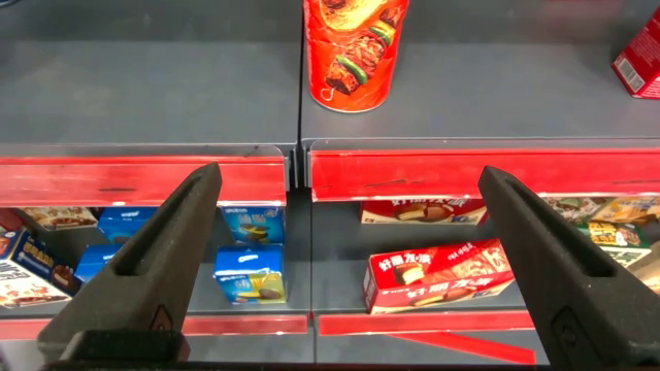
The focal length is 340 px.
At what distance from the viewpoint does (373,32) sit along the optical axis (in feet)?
0.70

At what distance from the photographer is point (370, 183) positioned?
25.6 centimetres

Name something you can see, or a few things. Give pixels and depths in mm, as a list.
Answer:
- red can (351, 52): 225 mm

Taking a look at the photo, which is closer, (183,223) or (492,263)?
(183,223)

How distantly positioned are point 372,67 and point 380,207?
418 mm

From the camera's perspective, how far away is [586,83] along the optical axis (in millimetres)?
286

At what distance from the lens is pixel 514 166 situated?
9.92 inches

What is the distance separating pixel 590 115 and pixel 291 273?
0.49m

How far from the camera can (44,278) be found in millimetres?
512

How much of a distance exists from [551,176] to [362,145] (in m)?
0.15

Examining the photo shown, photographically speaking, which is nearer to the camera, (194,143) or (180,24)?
(194,143)

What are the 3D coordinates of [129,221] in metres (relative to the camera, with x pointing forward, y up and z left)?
(0.531, -0.057, 0.315)

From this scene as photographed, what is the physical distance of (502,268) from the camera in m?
0.50

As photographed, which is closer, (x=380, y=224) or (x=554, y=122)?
(x=554, y=122)

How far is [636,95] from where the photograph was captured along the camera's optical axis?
0.28 m

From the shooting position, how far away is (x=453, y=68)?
11.77 inches

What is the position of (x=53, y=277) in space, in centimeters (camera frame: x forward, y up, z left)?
(52.4, -14.5, 43.1)

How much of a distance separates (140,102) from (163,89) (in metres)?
0.02
